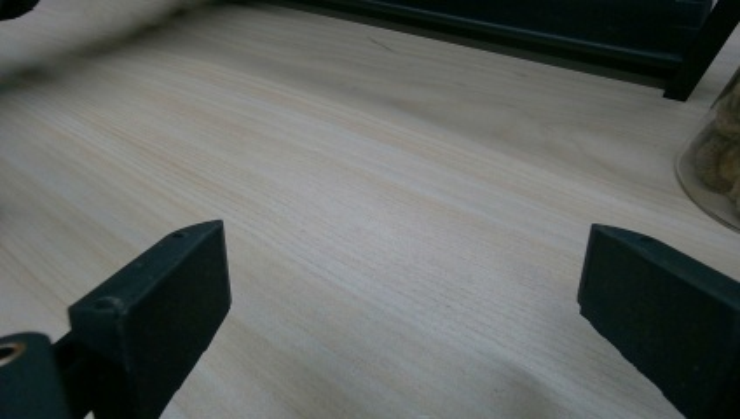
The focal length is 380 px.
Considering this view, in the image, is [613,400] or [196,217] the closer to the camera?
[613,400]

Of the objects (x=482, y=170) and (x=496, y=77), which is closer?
(x=482, y=170)

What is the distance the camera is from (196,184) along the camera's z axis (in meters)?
0.172

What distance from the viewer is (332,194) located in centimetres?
16.2

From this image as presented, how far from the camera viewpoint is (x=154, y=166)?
7.17 inches

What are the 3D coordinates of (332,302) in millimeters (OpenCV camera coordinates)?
(-13, 32, 129)

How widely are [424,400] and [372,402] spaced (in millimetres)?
15

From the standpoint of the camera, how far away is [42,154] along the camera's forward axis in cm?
19.5

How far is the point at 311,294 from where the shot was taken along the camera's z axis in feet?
0.432

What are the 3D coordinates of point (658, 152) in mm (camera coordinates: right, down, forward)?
(128, -25, 166)

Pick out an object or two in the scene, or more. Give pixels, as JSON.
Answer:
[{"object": "glass jar", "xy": [711, 164]}]

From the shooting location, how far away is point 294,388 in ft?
0.366

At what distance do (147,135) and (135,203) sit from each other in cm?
5.1

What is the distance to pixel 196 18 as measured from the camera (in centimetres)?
30.0

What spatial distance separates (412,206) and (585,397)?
85 millimetres

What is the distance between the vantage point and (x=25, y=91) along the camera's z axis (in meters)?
0.241

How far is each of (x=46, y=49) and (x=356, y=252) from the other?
0.306 m

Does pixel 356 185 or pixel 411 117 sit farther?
pixel 411 117
